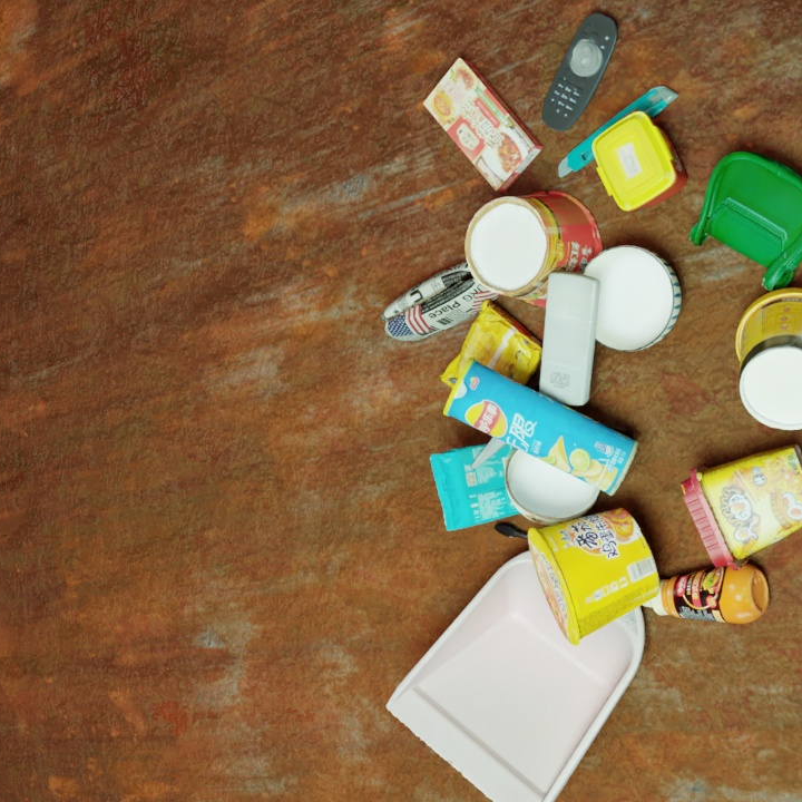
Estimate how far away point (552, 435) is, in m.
1.104
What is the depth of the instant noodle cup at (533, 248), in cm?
117.6
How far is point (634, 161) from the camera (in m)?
1.076
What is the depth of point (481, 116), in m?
1.221
